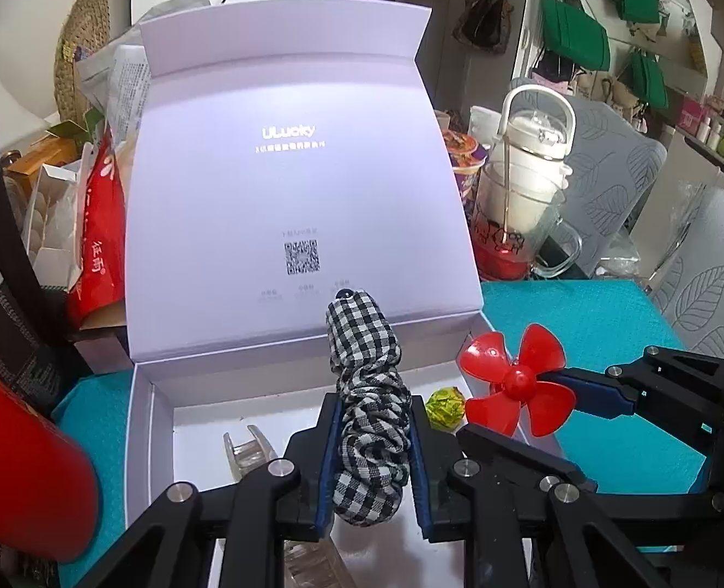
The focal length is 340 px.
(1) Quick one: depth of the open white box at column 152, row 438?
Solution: Roughly 15.2 cm.
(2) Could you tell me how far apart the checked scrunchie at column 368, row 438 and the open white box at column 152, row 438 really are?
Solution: 14.5 cm
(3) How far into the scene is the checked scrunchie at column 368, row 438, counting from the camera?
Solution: The checked scrunchie at column 368, row 438 sits about 8.8 cm away.
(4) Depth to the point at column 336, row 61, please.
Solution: That's 22.1 cm.
